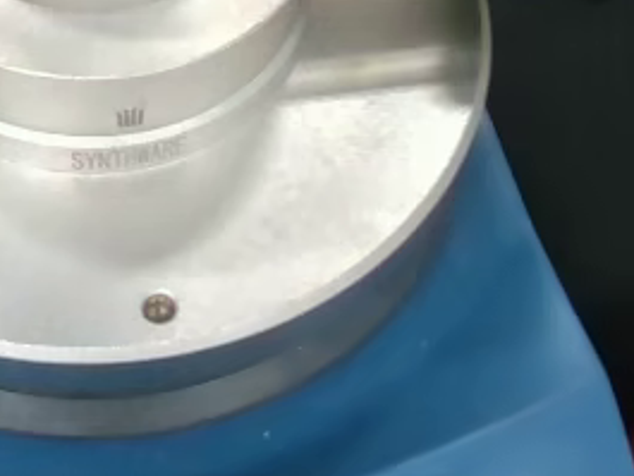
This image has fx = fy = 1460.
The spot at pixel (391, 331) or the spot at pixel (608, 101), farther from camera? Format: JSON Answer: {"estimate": "spot at pixel (608, 101)"}
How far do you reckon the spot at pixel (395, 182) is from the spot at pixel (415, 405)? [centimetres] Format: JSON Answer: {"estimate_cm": 4}
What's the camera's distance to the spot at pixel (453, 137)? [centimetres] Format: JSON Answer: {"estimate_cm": 25}
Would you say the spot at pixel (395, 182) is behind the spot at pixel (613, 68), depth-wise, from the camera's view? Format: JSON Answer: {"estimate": false}
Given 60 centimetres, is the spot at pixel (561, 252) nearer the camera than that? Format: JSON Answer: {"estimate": true}
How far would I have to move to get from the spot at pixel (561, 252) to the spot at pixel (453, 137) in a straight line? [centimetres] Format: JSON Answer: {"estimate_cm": 11}
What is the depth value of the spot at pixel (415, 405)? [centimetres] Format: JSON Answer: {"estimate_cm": 26}
